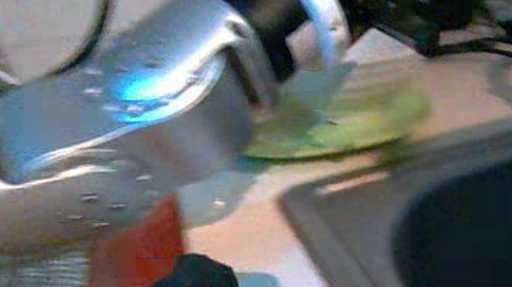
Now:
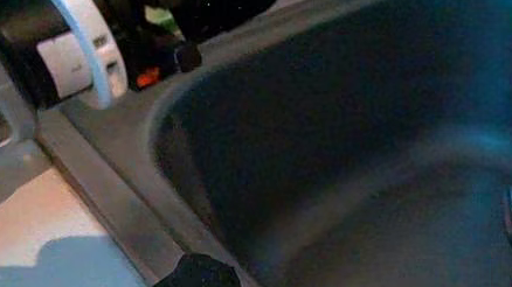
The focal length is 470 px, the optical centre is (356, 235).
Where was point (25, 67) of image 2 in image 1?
moved
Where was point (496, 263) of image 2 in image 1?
out of view
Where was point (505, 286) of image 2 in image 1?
out of view
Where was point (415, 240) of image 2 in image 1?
out of view
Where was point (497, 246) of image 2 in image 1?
out of view
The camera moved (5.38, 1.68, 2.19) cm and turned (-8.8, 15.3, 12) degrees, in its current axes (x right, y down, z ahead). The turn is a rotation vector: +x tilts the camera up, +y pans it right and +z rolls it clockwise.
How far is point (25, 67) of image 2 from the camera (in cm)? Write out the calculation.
Same point in image 1: it moved, so can't triangulate
Depth by eye ≈ 14.9 cm
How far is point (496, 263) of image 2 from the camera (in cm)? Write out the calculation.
Same point in image 1: out of view, so can't triangulate
Depth by eye ≈ 39.5 cm
